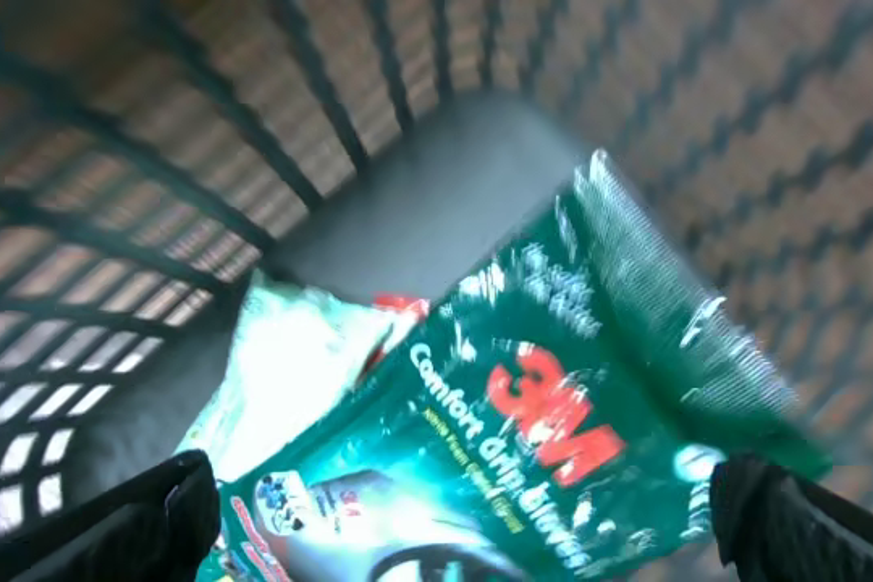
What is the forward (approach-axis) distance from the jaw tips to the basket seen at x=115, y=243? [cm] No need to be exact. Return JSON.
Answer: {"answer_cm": 12}
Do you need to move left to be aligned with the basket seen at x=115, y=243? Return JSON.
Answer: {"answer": true}
